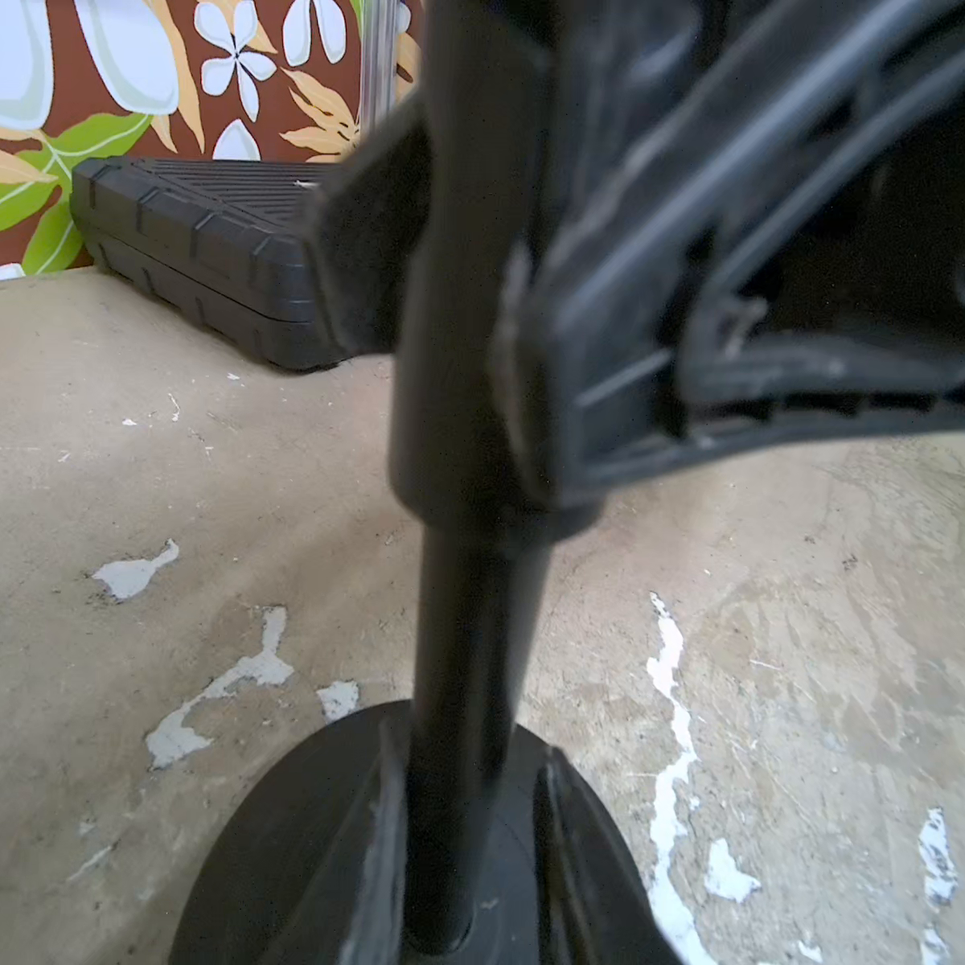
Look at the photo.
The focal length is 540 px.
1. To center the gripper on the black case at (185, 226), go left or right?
Left.
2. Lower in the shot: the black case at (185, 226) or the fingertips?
The fingertips.
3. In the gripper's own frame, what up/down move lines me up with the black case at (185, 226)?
Up by 2.5 in.
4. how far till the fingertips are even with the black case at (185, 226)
Around 12.5 in.
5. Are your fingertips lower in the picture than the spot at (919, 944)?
No.
